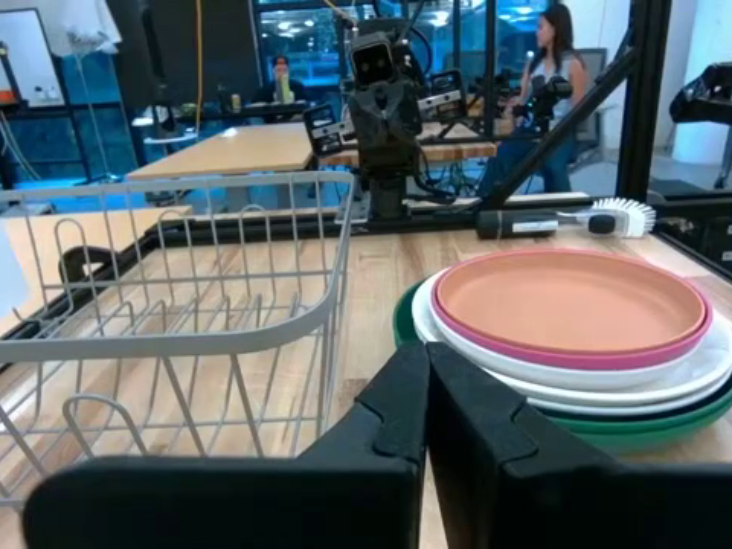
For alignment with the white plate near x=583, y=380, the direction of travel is right.
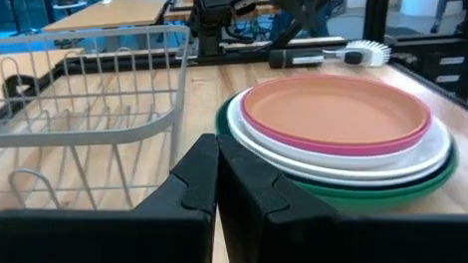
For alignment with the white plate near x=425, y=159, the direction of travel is right.
